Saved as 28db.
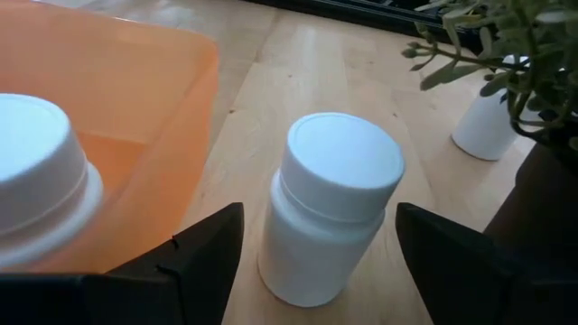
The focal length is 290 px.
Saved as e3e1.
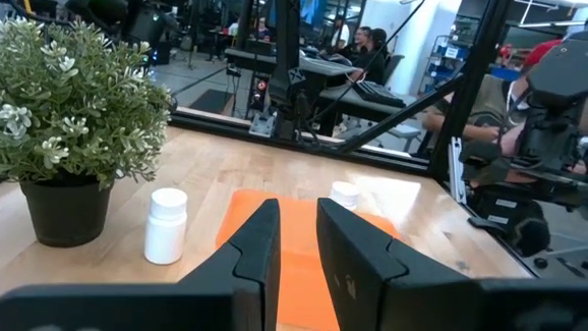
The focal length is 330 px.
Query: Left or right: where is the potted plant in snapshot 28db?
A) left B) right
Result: B
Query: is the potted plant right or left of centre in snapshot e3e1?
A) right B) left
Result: B
